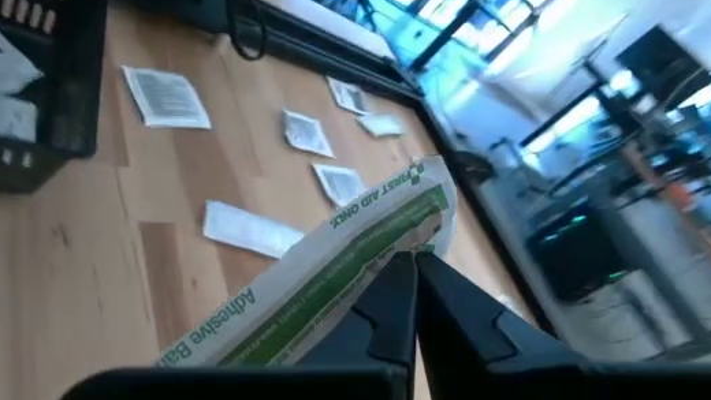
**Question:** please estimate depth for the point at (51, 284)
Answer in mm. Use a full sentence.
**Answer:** Looking through the camera, the point at (51, 284) is about 214 millimetres away.

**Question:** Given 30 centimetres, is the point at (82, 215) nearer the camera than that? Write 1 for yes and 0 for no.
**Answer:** 1

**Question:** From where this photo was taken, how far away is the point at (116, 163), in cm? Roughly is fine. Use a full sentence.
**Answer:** Relative to the camera, the point at (116, 163) sits at a depth of 28 centimetres.

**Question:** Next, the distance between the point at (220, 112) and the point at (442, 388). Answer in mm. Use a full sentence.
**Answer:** Measured in 3D, the distance from the point at (220, 112) to the point at (442, 388) is 332 millimetres.

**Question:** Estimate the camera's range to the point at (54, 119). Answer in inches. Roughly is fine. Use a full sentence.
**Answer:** The camera sees the point at (54, 119) at a depth of 10 inches.

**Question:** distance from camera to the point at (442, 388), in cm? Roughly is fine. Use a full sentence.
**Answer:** From the lens, the point at (442, 388) is about 8 centimetres away.

